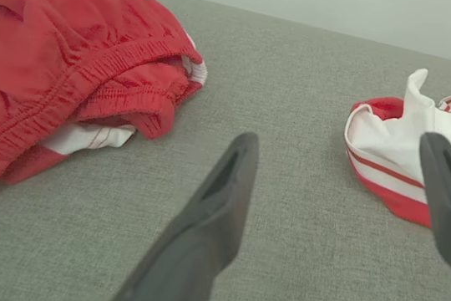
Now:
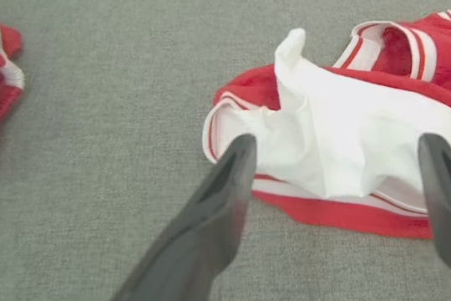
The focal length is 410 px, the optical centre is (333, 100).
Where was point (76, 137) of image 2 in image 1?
[232, 125]
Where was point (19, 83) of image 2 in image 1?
[202, 80]
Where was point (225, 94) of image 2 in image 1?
[362, 105]
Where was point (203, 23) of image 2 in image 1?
[325, 78]
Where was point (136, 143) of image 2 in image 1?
[275, 138]
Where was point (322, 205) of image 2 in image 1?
[418, 206]
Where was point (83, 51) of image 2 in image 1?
[238, 77]
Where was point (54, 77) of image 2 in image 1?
[217, 87]
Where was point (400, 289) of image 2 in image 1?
out of view
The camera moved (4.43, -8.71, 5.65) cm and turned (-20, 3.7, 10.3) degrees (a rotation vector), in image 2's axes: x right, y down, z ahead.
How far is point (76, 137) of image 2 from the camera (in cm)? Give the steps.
Same point in image 1: (232, 125)
Lens distortion: small
Corrected for the turn = (232, 125) rotated by (20, -3.7, -10.3) degrees = (193, 0)
Shift in y = 0 - 137 = -137 px
Pixels from centre = 0 - 100 = -100 px
Depth = (focal length * move down - pixels from centre * move ahead) / shift = (410 * (-8.71) - (-100) * 5.65) / (-137) = (-3571.1 - (-565)) / (-137) = -3006.1 / (-137) = 21.9 cm
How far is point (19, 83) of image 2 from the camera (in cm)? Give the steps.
Same point in image 1: (202, 80)
Lens distortion: too large to triangulate
Depth: about 21.8 cm
